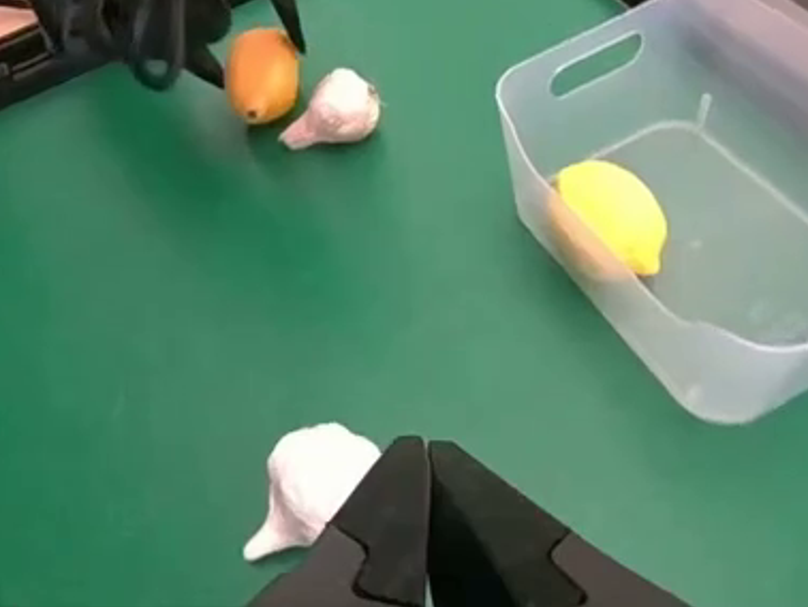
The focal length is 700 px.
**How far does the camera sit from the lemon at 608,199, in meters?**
0.337m

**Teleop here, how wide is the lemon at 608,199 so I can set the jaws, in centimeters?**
5.4cm

